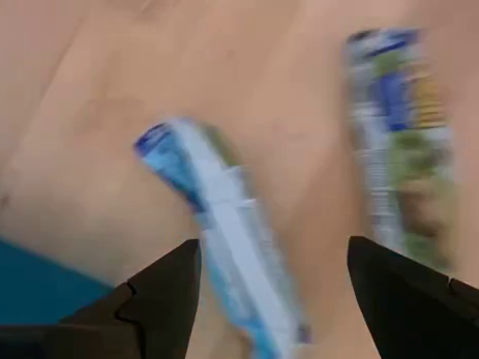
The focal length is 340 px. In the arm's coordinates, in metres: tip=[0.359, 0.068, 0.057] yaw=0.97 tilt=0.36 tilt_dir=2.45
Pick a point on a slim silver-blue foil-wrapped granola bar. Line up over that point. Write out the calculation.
Slim silver-blue foil-wrapped granola bar: pixel (222, 234)
Where the gripper would land: (261, 232)
Error right in the image ≈ -0.018 m
Error up in the image ≈ 0.000 m
Image right, in the arm's axes = (cos(yaw), sin(yaw)) = (cos(0.97), sin(0.97)) = (0.565, 0.825)
Image up, in the arm's axes = (-sin(yaw), cos(yaw)) = (-0.825, 0.565)
Move = error right × image right + error up × image up = -0.018 × (0.565, 0.825) + 0.000 × (-0.825, 0.565) = (-0.010, -0.015) m
Goal = tip + move = (0.359, 0.068) + (-0.010, -0.015) = (0.349, 0.053) m
Length of the move = √((-0.010)² + (-0.015)²) = 0.018 m
Lined up before the move (within 0.02 m)? 0.018 < 0.02, so yes
